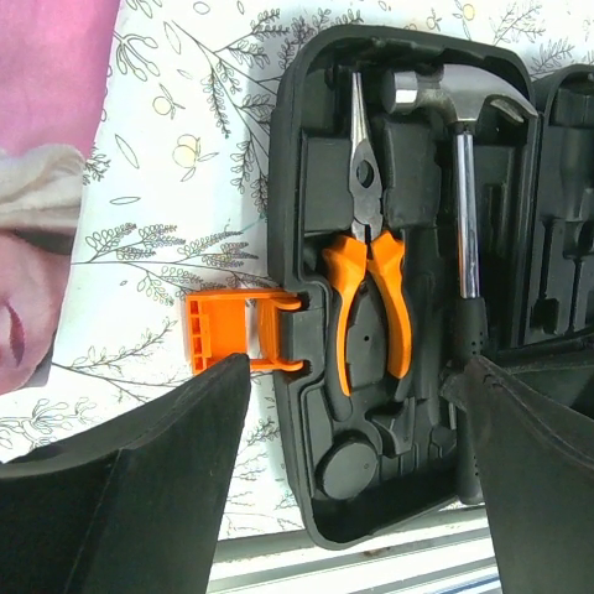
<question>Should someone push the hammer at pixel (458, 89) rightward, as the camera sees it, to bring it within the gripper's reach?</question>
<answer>no</answer>
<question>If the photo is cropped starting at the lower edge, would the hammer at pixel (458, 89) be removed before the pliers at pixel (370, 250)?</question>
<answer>no</answer>
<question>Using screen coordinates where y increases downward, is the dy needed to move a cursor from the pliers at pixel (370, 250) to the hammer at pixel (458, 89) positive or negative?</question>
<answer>negative</answer>
